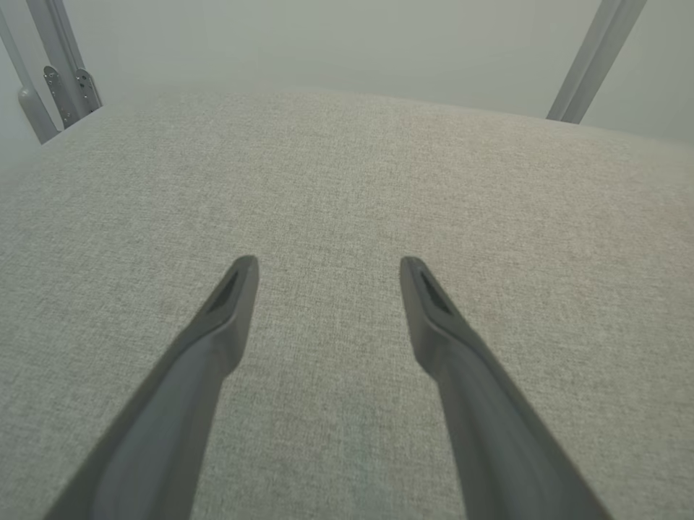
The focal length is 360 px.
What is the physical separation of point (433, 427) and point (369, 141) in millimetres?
221

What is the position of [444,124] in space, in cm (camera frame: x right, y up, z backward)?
(9.2, 12.9, -33.5)

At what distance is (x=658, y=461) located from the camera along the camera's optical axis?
0.486ft

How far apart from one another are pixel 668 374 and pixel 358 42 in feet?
2.106

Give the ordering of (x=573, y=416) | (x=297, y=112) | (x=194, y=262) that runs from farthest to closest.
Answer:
(x=297, y=112) > (x=194, y=262) > (x=573, y=416)

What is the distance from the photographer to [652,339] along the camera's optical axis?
0.184 metres

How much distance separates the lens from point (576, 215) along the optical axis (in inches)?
9.65

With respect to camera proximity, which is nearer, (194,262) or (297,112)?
(194,262)

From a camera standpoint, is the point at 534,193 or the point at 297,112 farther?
the point at 297,112

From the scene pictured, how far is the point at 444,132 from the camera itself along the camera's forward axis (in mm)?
320

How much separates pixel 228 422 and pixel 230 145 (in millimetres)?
211

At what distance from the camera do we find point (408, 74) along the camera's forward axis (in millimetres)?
647

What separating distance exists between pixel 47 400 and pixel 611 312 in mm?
272

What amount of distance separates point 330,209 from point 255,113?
6.31 inches

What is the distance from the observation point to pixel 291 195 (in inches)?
9.15

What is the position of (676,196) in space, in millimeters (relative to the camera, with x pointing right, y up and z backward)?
(256, 50, -281)

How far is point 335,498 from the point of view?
13.0 centimetres

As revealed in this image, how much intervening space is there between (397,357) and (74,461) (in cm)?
13.7

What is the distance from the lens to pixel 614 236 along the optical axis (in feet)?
0.768

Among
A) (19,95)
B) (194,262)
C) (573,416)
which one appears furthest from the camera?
(19,95)

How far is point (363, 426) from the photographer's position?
0.476 ft

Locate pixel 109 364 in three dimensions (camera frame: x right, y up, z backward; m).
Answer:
(-0.105, -0.047, -0.148)

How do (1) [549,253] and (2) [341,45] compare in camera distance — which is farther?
(2) [341,45]
